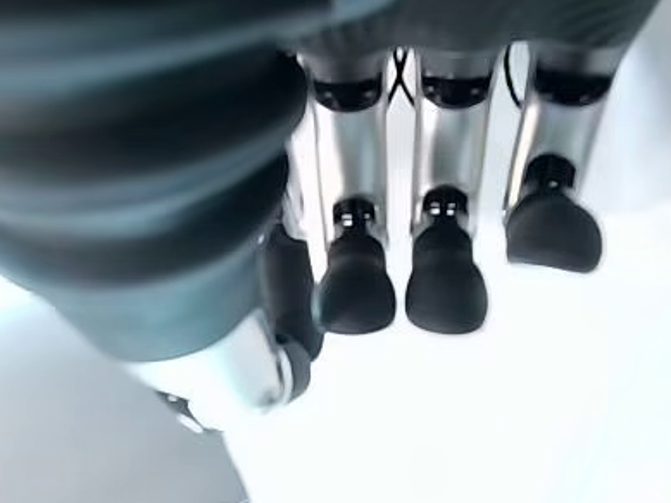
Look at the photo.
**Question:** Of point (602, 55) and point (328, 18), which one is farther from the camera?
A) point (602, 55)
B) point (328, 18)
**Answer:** A) point (602, 55)

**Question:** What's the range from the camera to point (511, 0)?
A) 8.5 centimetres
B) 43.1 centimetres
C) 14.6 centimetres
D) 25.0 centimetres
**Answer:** A) 8.5 centimetres

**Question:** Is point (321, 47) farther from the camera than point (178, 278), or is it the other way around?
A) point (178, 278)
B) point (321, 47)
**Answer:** B) point (321, 47)

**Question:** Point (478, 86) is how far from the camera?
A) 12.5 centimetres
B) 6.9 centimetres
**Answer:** A) 12.5 centimetres

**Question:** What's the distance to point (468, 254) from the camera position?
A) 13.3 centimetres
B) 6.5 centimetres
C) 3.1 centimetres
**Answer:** A) 13.3 centimetres

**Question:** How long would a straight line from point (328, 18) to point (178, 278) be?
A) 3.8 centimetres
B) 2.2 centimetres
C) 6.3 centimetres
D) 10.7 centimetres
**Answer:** A) 3.8 centimetres

